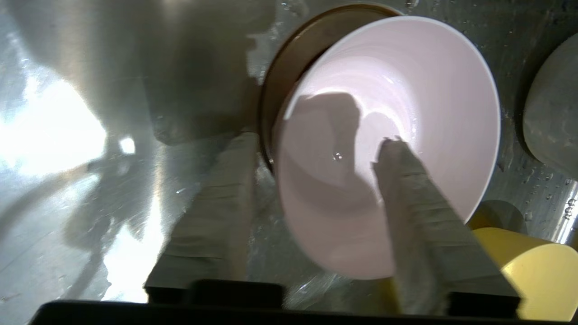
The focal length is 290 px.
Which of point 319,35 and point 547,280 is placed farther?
point 547,280

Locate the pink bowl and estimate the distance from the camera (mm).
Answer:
(397, 90), 181 mm

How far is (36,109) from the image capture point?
12.6 centimetres

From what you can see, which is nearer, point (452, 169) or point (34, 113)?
point (34, 113)

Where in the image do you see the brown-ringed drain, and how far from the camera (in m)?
(289, 59), 0.154 m

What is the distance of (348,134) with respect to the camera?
0.18 meters

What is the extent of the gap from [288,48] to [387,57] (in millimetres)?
56

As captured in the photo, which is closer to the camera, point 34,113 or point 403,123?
point 34,113

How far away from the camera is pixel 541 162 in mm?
224

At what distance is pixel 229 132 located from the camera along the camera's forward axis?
0.16m

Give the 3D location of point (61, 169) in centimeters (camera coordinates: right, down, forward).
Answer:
(-10.8, 0.3, 13.6)

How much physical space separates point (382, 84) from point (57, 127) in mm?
171

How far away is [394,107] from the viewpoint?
0.606 feet

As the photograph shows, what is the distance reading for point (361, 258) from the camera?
0.17 meters

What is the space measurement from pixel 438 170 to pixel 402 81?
61 millimetres

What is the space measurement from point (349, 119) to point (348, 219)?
6.2 cm

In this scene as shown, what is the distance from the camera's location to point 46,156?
13.3 cm

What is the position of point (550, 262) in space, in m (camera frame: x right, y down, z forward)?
(0.191, 0.072, 0.212)

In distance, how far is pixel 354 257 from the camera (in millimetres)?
167
